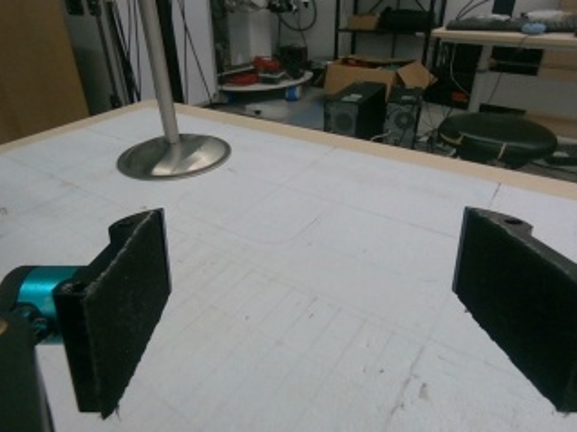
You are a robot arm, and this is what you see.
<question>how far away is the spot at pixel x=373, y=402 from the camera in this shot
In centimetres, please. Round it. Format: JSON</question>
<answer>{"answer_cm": 22}</answer>
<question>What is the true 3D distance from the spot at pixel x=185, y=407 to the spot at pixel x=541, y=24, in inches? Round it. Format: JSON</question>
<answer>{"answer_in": 65}</answer>
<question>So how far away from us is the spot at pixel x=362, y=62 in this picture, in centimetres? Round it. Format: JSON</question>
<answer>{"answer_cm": 293}</answer>
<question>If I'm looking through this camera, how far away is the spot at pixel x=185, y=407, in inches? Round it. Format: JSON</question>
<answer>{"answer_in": 8}</answer>
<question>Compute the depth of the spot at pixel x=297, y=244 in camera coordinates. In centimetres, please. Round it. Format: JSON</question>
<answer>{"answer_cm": 34}</answer>
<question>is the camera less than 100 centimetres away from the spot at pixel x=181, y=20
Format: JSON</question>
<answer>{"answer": false}</answer>
